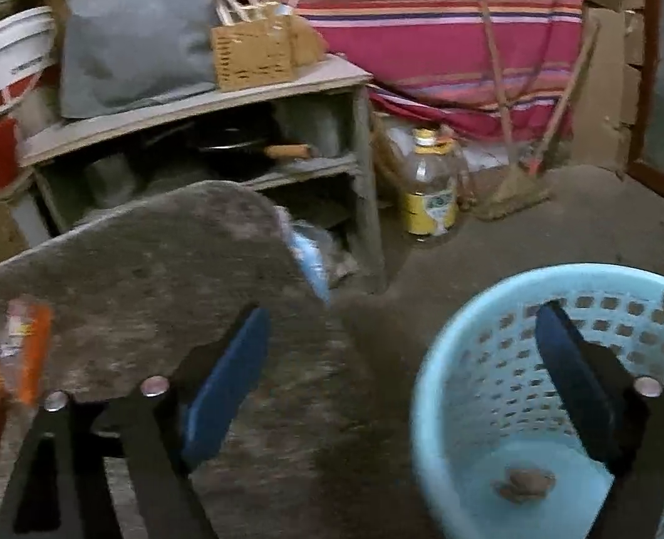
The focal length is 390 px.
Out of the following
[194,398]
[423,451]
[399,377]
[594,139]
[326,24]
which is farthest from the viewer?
[594,139]

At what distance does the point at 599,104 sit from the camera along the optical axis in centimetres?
117.7

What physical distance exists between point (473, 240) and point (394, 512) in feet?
3.449

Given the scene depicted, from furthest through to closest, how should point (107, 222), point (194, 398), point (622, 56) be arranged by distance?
point (622, 56), point (107, 222), point (194, 398)

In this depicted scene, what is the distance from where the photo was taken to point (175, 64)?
0.661 m

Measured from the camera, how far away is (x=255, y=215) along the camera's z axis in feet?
1.330

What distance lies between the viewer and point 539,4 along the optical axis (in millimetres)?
954

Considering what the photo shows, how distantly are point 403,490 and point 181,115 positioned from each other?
2.278 ft

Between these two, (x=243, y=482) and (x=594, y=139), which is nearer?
(x=243, y=482)

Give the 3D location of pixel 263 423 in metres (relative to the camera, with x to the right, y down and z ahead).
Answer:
(-0.041, 0.087, 0.205)

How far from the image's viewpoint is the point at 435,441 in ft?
0.557

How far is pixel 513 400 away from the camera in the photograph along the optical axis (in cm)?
31.7

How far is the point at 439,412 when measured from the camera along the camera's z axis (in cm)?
18.4

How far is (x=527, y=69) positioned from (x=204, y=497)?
1454 millimetres

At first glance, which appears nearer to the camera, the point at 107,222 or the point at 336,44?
the point at 107,222

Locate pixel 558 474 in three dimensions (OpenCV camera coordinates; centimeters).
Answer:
(20.6, 21.4, 29.4)

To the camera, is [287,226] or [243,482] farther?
[287,226]

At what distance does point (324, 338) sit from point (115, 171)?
0.772m

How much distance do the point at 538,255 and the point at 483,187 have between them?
357mm

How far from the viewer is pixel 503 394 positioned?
1.001 feet

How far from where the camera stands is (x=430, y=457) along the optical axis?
0.164m

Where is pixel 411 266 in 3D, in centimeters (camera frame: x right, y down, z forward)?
(22.1, -0.6, 106.2)

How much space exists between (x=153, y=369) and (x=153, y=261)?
132 millimetres
